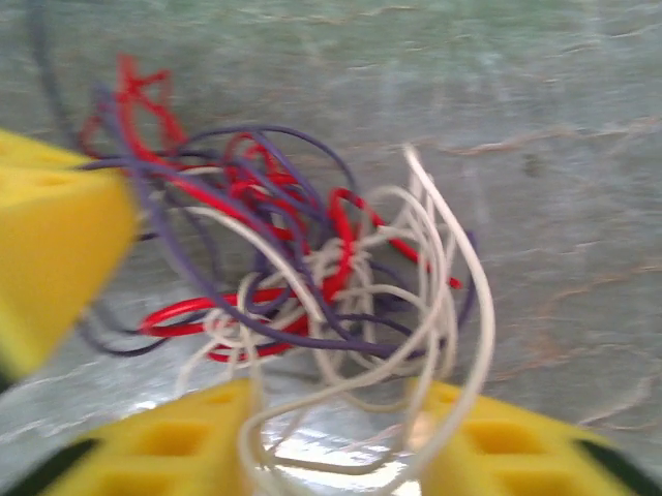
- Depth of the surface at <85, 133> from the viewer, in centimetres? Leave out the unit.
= 15.9
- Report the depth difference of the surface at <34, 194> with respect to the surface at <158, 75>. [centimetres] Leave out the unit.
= -8.6
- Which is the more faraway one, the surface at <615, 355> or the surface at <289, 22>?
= surface at <289, 22>
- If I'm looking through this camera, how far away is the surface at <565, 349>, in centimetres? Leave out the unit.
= 13.2
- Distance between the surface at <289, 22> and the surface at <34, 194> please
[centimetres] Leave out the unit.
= 11.5
